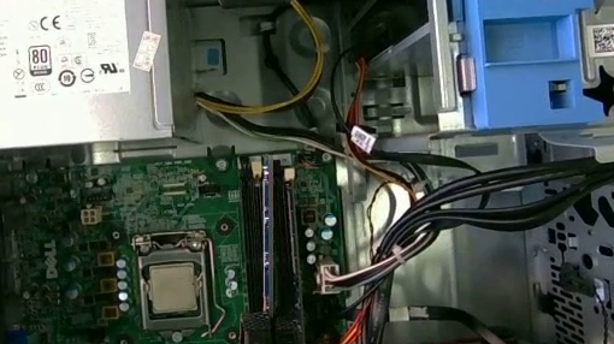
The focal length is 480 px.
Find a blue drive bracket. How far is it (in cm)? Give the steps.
Position in the image: (524, 1)
Edge pixels: (465, 27), (576, 17)
Size in the image = √((576 − 465)² + (27 − 17)²) = 111 px
Physical size ≈ 4.1 cm
Depth = focal length × physical size / size in the image = 480 × 4.1 / 111 = 17.7 cm
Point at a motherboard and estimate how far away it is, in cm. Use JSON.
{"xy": [125, 264], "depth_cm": 32.1}
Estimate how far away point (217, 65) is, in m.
0.341
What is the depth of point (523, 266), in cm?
34.9
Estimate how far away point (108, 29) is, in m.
0.190
